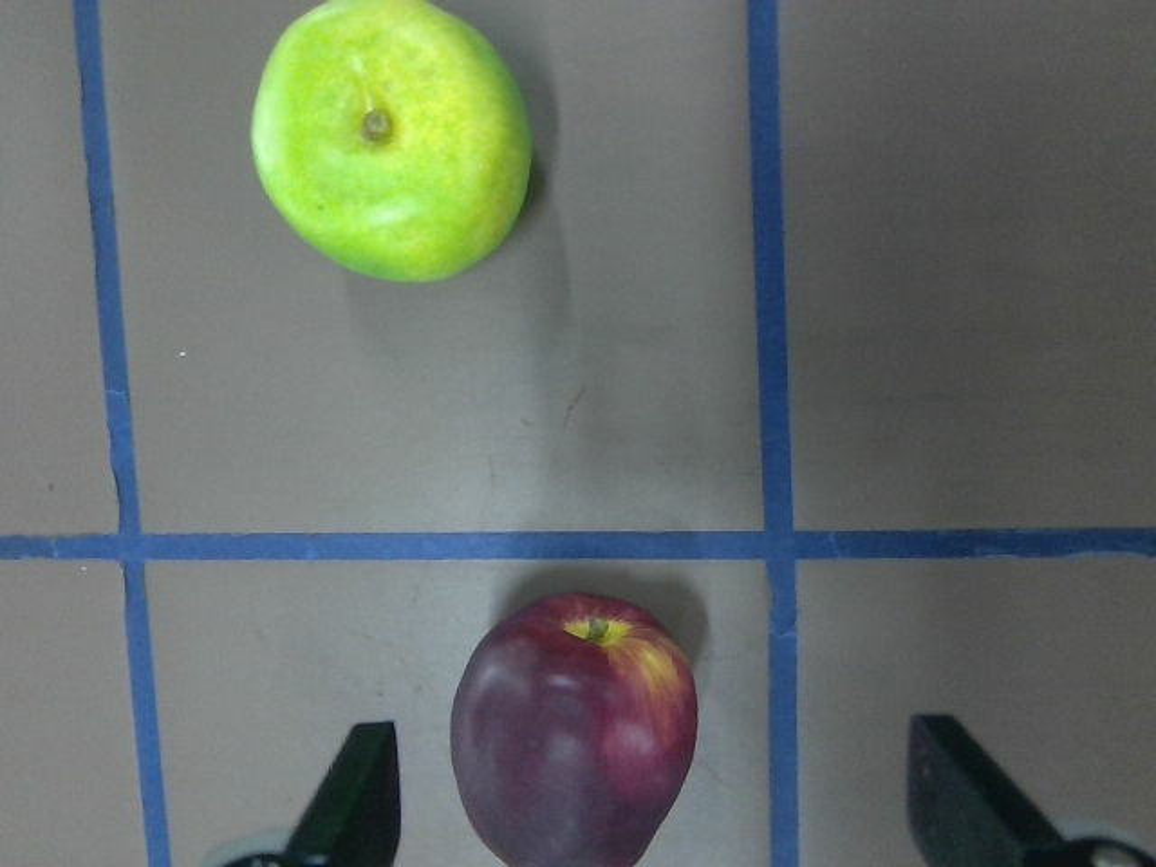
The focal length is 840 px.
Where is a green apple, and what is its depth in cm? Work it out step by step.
Location: (391, 125)
Edges: (251, 140), (530, 140)
Size in the image = 530 − 251 = 279 px
Real size ≈ 7.8 cm
Distance from the camera = focal length × real size / size in the image = 840 × 7.8 / 279 = 23.5 cm
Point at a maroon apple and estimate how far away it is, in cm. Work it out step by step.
Location: (575, 705)
Edges: (452, 729), (696, 729)
Size in the image = 696 − 452 = 244 px
Real size ≈ 7.4 cm
Distance from the camera = focal length × real size / size in the image = 840 × 7.4 / 244 = 25.5 cm
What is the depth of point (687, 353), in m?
0.289
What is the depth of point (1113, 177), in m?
0.269
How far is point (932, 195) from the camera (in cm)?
27.6
